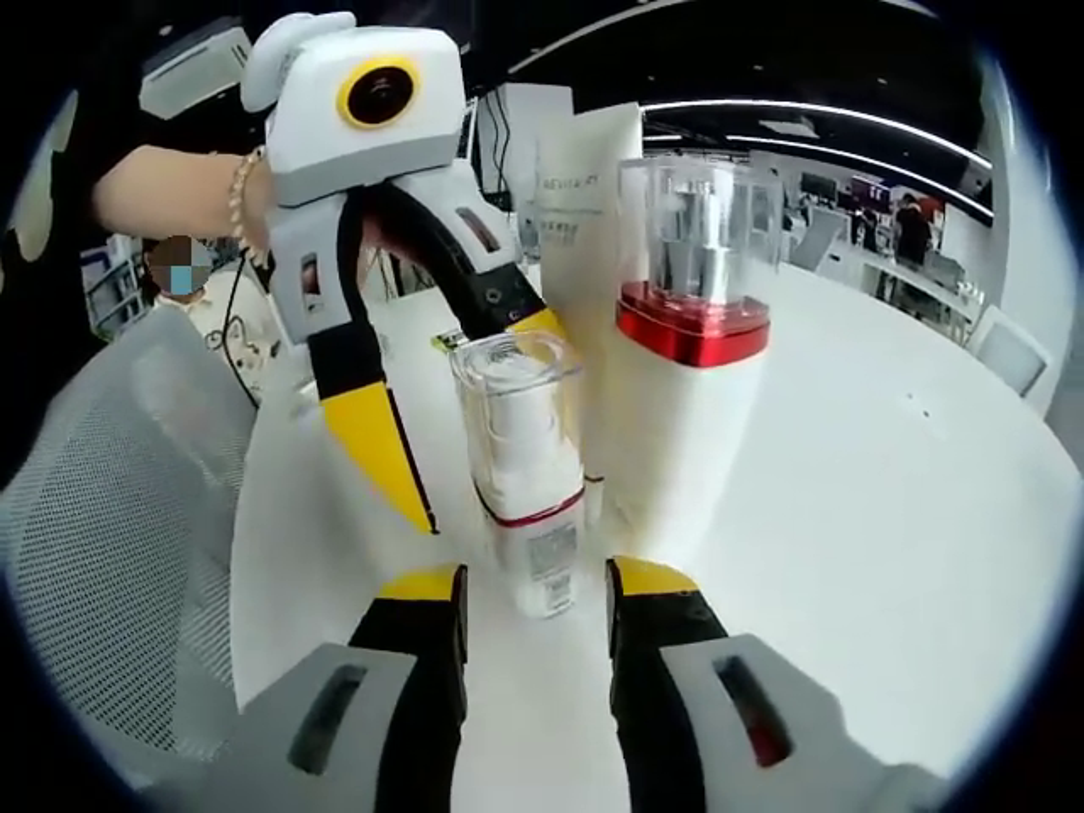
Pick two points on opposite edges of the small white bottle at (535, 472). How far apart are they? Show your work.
True size ≈ 2.8 cm
Edges: (475, 484), (582, 464)
Apparent size = sqrt((582 - 475)^2 + (484 - 464)^2) = 109 px
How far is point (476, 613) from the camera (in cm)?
14.5
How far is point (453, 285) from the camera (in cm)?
12.4
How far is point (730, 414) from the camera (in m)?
0.088
